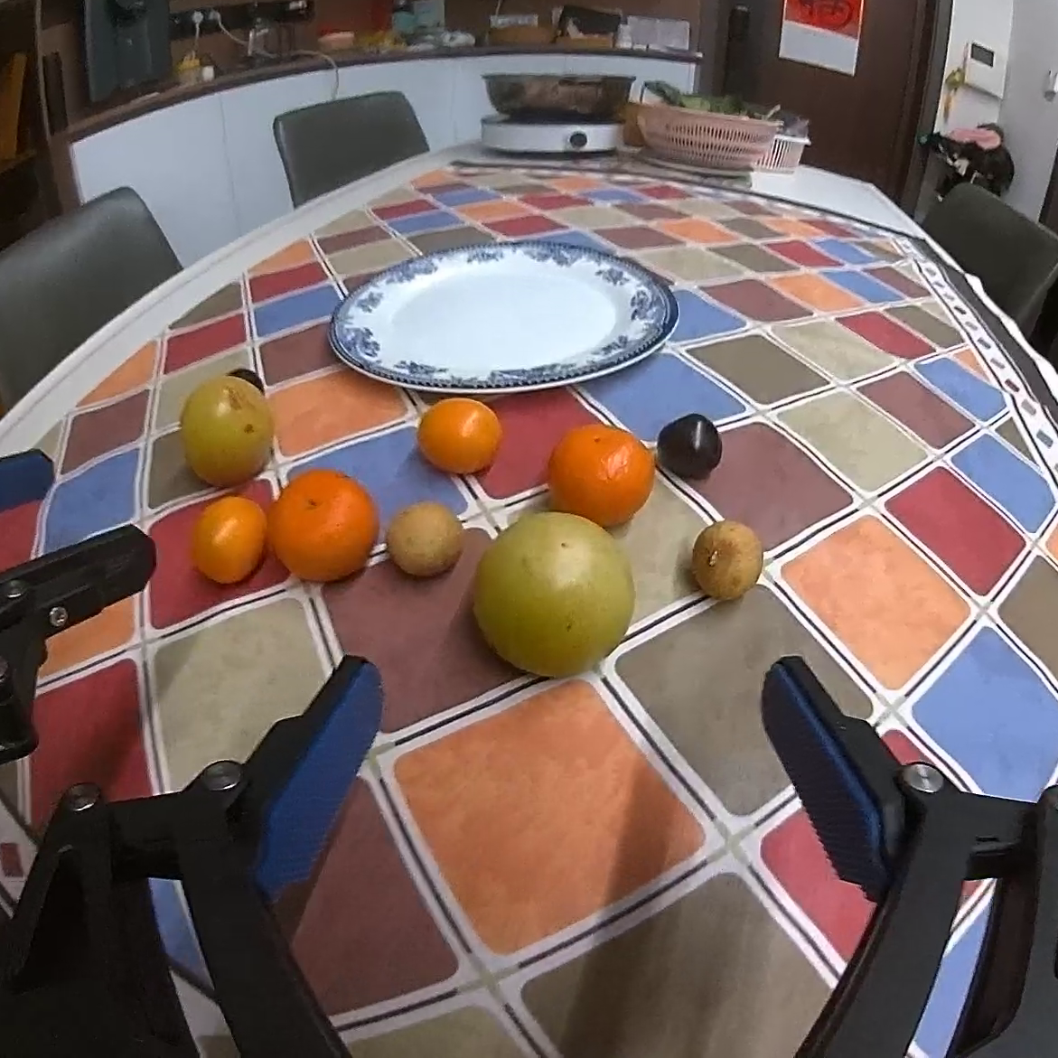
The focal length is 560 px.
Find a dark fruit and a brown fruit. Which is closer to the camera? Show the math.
Dark fruit: at (691, 448), depth ≈ 22.6 cm
Brown fruit: at (726, 558), depth ≈ 18.2 cm
Depths: 18.2 < 22.6
Closer to the camera: brown fruit
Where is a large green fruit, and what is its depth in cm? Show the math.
Position in the image: (556, 583)
Edges: (496, 652), (611, 537)
Span in pixels = √((611 - 496)² + (652 - 537)²) = 163 px
Real span ≈ 4.8 cm
Depth = focal length · real span / span in pixels = 560 · 4.8 / 163 = 16.5 cm
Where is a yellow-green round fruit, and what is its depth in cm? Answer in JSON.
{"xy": [225, 416], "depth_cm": 20.3}
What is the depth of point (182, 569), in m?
0.19
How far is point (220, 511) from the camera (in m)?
0.18
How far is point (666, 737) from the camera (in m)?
0.16
